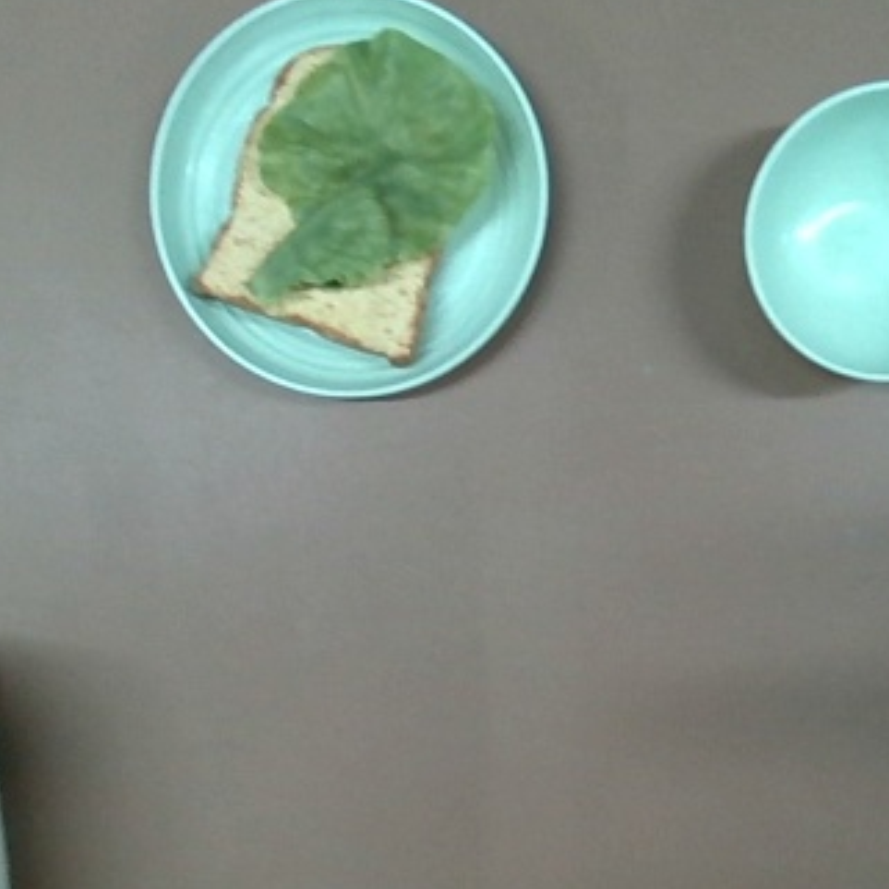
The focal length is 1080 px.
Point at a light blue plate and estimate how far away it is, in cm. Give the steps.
Position in the image: (497, 245)
Opposite edges: (150, 192), (546, 192)
Apparent span = 546 - 150 = 396 px
Real span: about 20.0 cm
Depth = focal length * real span / apparent span = 1080 * 20.0 / 396 = 54.5 cm
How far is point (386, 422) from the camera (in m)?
0.567
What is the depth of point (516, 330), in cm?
55.8
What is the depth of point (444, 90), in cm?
52.2
